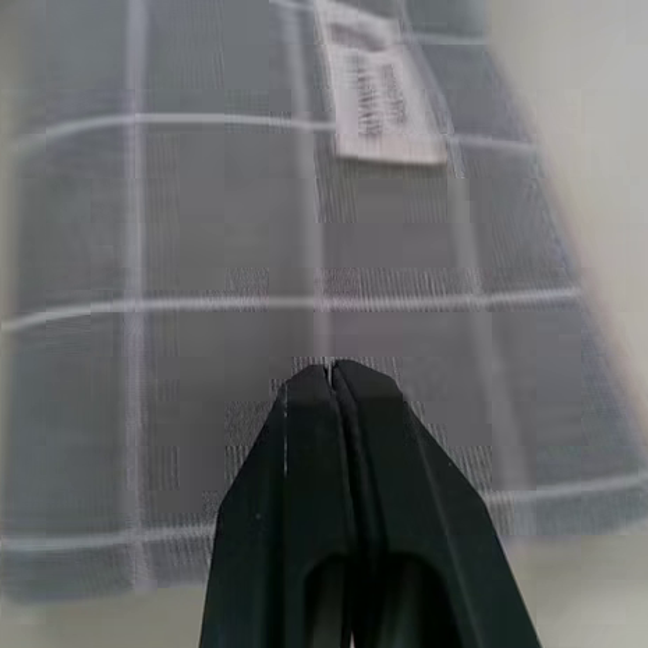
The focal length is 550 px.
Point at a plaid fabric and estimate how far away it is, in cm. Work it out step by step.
Location: (204, 251)
Endpoints: (13, 300), (581, 300)
Apparent size = 581 − 13 = 568 px
Actual size ≈ 12.3 cm
Distance = focal length × actual size / apparent size = 550 × 12.3 / 568 = 11.9 cm
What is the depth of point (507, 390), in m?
0.111
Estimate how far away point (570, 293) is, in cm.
12.5
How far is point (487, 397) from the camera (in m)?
0.109
